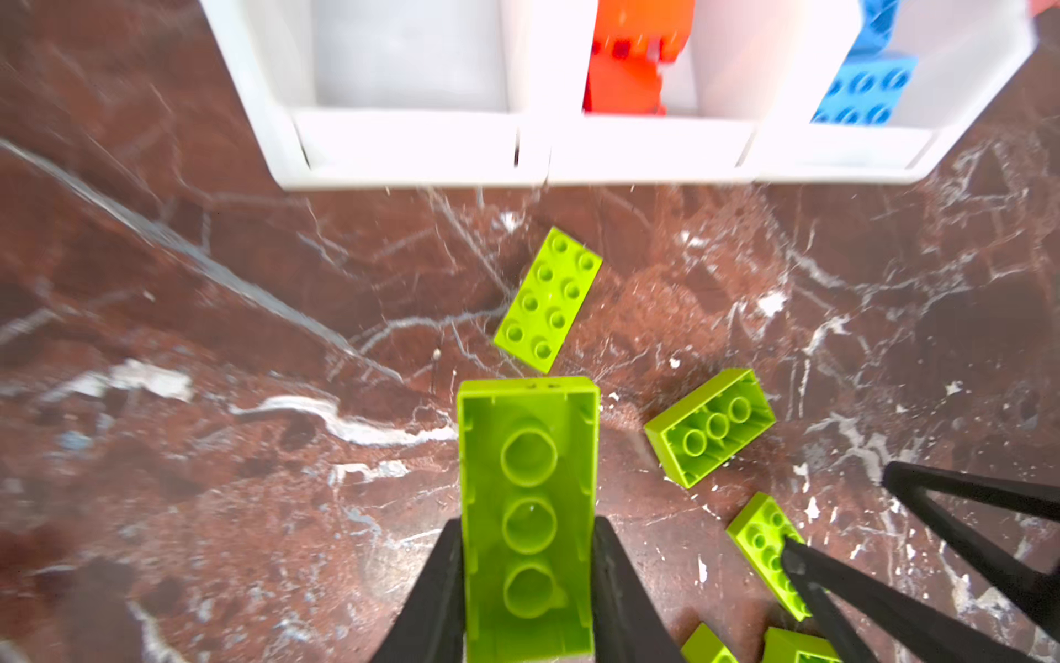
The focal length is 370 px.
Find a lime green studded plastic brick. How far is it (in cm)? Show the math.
Position in the image: (528, 422)
Edges: (462, 522), (593, 517)
Size in pixels = √((593 − 462)² + (522 − 517)²) = 131 px
Physical size ≈ 3.1 cm
Depth = focal length × physical size / size in pixels = 370 × 3.1 / 131 = 8.8 cm
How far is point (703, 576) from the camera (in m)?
0.22
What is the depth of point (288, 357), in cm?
18.1
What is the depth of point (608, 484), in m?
0.21
